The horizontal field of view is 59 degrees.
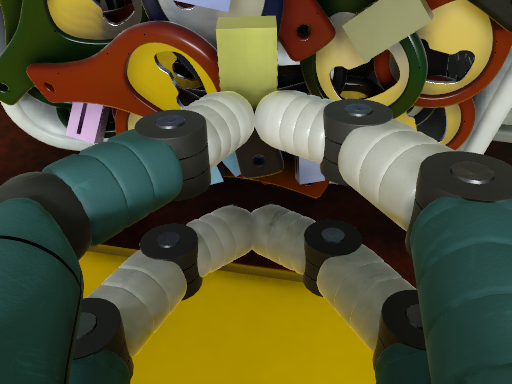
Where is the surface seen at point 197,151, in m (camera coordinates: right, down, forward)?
(-0.013, -0.009, 0.102)

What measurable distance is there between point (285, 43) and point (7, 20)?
4.92 inches

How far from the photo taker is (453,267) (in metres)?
0.063

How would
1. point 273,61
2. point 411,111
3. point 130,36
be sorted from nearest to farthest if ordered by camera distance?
point 273,61, point 130,36, point 411,111

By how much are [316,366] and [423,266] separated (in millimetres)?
166

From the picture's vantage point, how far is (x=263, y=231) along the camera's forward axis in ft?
0.441

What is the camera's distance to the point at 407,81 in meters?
0.176

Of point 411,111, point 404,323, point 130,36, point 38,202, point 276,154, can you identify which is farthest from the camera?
point 411,111

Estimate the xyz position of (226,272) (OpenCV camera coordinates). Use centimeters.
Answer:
(-1.6, 4.4, 24.9)

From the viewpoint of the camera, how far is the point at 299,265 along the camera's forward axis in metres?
0.129

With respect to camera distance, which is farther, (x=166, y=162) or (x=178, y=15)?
(x=178, y=15)

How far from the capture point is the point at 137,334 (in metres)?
0.107

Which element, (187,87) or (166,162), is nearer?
(166,162)

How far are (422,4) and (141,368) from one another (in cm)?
19.1

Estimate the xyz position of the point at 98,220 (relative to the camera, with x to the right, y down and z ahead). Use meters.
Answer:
(-0.029, 0.005, 0.085)

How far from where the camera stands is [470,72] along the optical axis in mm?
185

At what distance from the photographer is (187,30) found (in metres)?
0.154

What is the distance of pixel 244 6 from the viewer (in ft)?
0.529

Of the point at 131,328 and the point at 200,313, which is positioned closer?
the point at 131,328

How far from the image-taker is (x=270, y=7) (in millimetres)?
159

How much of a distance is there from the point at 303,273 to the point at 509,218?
0.070m

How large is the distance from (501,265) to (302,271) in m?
0.075

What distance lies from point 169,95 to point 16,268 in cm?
13.0
